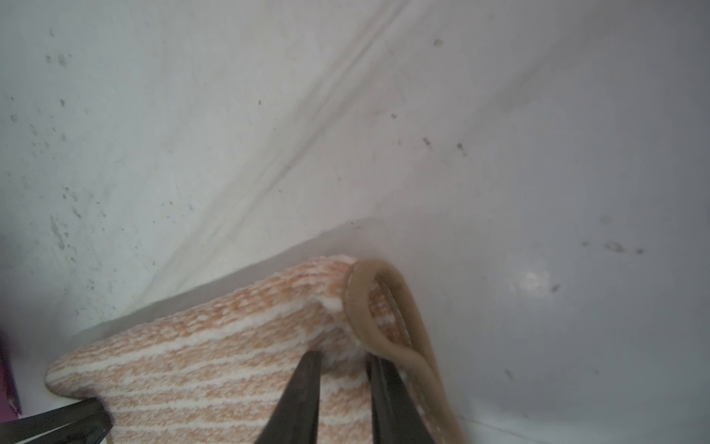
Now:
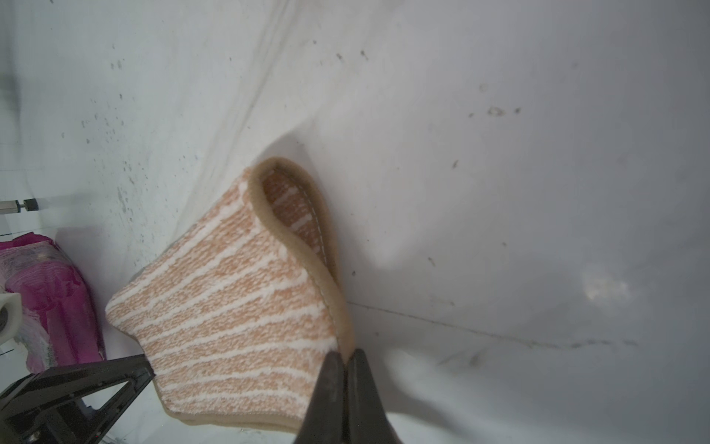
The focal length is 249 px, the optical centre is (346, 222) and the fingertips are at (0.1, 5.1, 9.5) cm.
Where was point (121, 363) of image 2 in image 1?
[66, 428]
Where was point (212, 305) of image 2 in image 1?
[226, 391]
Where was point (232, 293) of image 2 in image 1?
[263, 385]
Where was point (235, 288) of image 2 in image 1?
[269, 380]
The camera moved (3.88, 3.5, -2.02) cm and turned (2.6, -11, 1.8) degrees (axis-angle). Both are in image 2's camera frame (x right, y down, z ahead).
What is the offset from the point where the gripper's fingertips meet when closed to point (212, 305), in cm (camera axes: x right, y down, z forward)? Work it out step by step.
Same point in image 1: (226, 391)
Lens distortion: small
Without the rotation = (226, 391) rotated by (-2.6, 11, -1.8) degrees = (283, 399)
Disparity in y = 399 - 305 = 94 px
Pixels from centre = 399 - 222 = 177 px
Depth = (focal length × move down - pixels from centre × move ahead) / disparity = (249 × 3.5 - 177 × (-2.02)) / 94 = (871.5 - (-357.54)) / 94 = 1229.04 / 94 = 13.1 cm
Right of the camera ≈ -7.1 cm
Down from the camera ≈ 4.1 cm
Offset = (right, down, depth) - fingertips = (-7.1, 4.1, 13.1) - (0.1, 5.1, 9.5) = (-7.2, -1.0, 3.6) cm
If I closed now, would that point be between the fingertips? no
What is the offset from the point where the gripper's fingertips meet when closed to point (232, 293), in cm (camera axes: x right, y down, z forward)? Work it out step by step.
Same point in image 1: (263, 385)
Lens distortion: small
Without the rotation = (263, 385) rotated by (-2.6, 11, -1.8) degrees = (317, 396)
Disparity in y = 396 - 293 = 103 px
Pixels from centre = 396 - 222 = 174 px
Depth = (focal length × move down - pixels from centre × move ahead) / disparity = (249 × 3.5 - 174 × (-2.02)) / 103 = (871.5 - (-351.48)) / 103 = 1222.98 / 103 = 11.9 cm
Right of the camera ≈ -5.4 cm
Down from the camera ≈ 3.2 cm
Offset = (right, down, depth) - fingertips = (-5.4, 3.2, 11.9) - (0.1, 5.1, 9.5) = (-5.5, -1.9, 2.4) cm
If I closed now, would that point be between the fingertips? no
